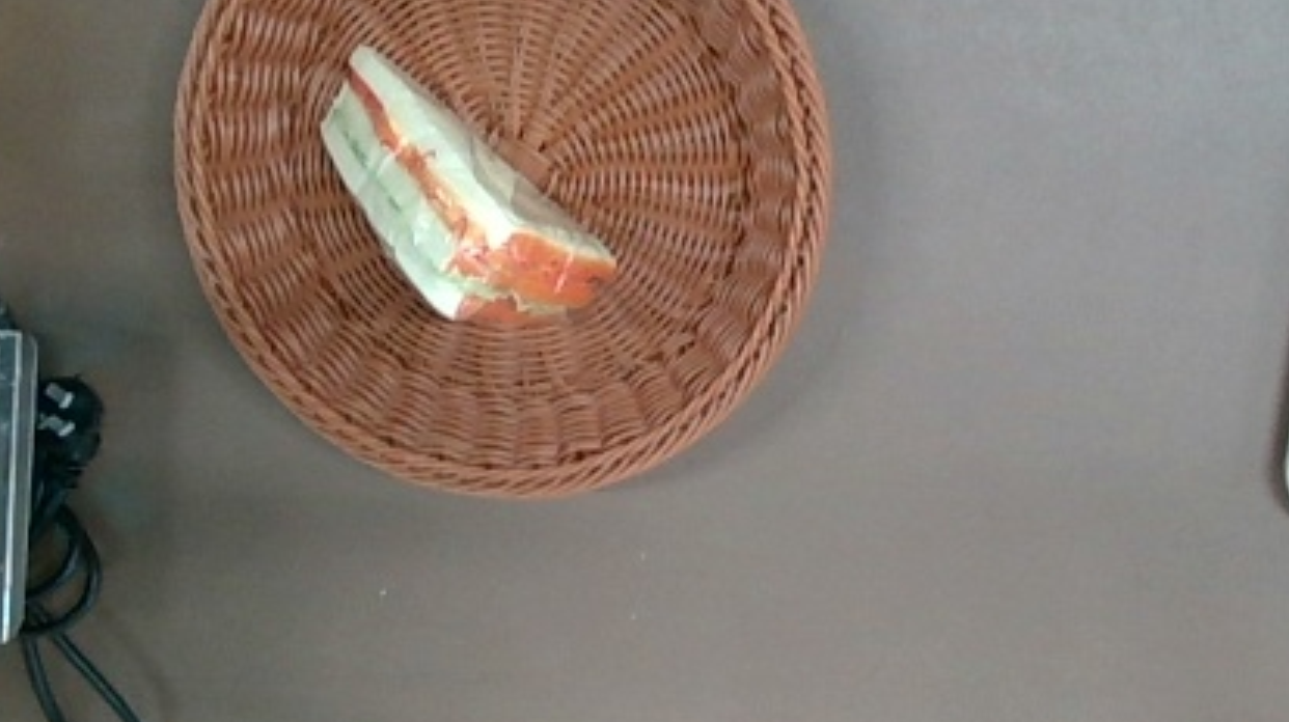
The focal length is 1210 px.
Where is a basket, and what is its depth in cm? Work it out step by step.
Position in the image: (702, 82)
Edge pixels: (175, 161), (829, 161)
Size in the image = 829 - 175 = 654 px
True size ≈ 29.1 cm
Depth = focal length * true size / size in the image = 1210 * 29.1 / 654 = 53.8 cm
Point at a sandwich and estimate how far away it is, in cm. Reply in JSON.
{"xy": [459, 197], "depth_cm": 48.0}
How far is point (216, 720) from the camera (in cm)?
66.5
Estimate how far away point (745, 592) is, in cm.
64.4
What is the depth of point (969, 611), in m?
0.646
